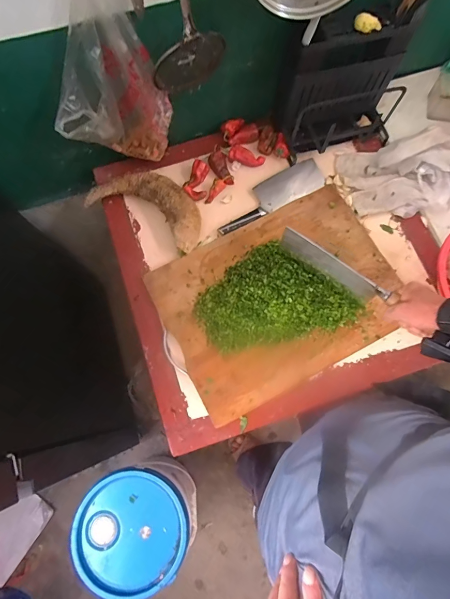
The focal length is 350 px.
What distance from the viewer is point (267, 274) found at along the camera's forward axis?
2.421 feet

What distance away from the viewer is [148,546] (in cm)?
94.6

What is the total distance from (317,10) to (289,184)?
335mm

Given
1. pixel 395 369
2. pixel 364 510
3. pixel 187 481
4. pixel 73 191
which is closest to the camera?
pixel 364 510

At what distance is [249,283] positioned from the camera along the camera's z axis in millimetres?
735

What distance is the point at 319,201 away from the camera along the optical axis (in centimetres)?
82.1

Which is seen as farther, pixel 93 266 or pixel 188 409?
pixel 93 266

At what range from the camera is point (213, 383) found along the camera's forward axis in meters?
0.712

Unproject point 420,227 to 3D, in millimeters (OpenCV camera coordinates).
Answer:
(463, -170, 818)

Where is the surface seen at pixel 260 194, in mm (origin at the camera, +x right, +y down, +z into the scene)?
(88, -256, 845)

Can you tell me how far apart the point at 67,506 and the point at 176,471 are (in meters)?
0.533

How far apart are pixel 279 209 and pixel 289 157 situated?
150 mm

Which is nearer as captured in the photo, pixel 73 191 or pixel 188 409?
pixel 188 409

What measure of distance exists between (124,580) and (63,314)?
0.736 m

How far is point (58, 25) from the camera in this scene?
567mm

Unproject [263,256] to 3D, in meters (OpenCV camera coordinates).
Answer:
(0.086, -0.096, 0.769)

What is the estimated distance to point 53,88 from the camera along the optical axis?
2.217 feet

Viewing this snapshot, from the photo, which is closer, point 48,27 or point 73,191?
point 48,27

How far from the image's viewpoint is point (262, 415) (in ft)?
2.335

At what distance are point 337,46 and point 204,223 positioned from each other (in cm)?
43.7

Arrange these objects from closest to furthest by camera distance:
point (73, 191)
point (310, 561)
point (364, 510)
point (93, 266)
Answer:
point (364, 510) → point (310, 561) → point (73, 191) → point (93, 266)

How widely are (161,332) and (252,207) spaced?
1.202 feet

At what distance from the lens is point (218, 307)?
73.6 centimetres
